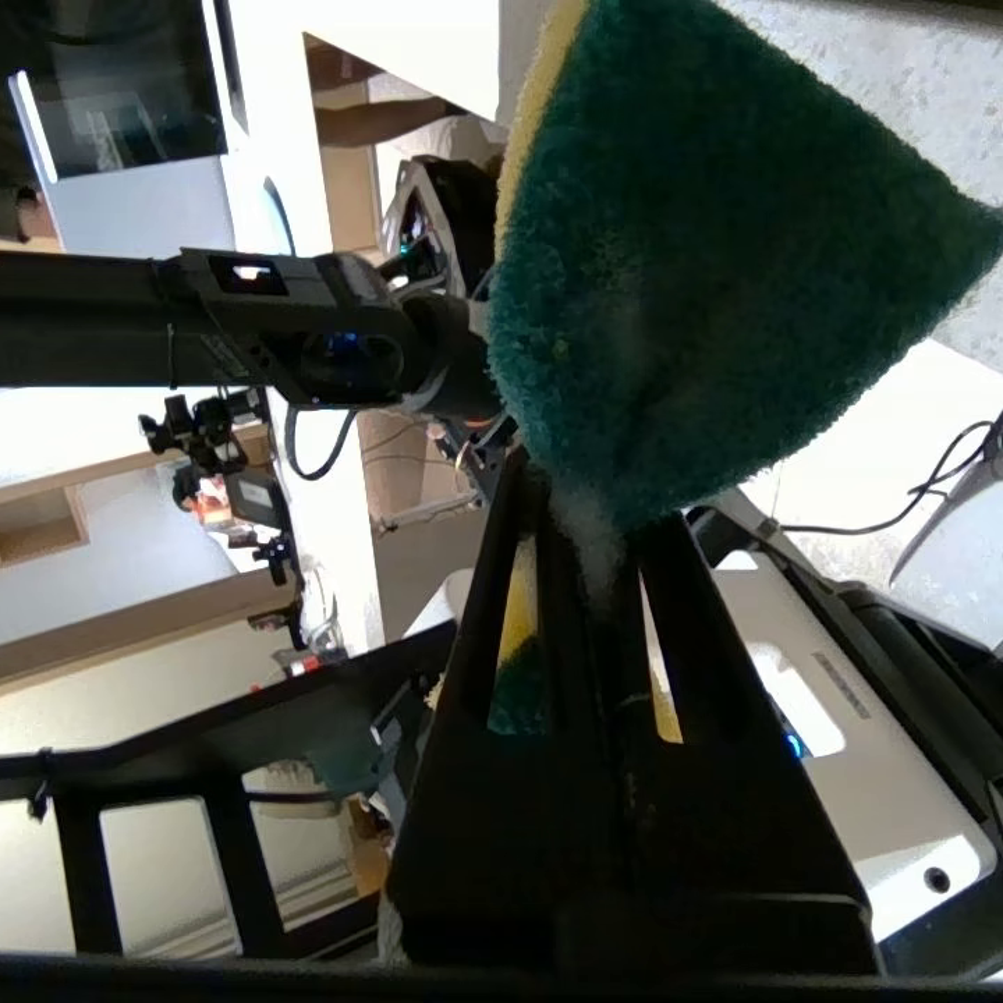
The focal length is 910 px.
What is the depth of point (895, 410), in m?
1.201
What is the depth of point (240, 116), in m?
1.310
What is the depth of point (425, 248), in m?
2.430
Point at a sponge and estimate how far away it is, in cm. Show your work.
Pixel: (741, 245)
Edge pixels: (535, 458), (816, 79)
Apparent size = √((816 − 535)² + (458 − 79)²) = 472 px
True size ≈ 4.8 cm
Distance = focal length × true size / apparent size = 910 × 4.8 / 472 = 9.3 cm
